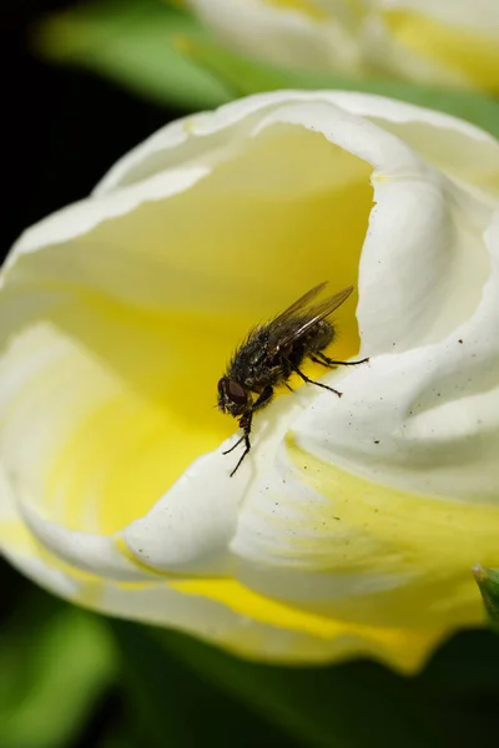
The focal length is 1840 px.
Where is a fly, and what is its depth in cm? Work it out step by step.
Pixel: (278, 359)
Opposite edges: (226, 454), (348, 287)
Size in the image = √((348 − 226)² + (454 − 287)²) = 207 px
Physical size ≈ 1.1 cm
Depth = focal length × physical size ÷ size in the image = 1840 × 1.1 ÷ 207 = 9.8 cm
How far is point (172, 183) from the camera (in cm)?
9.7
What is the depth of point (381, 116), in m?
0.09
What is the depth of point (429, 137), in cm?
9.5
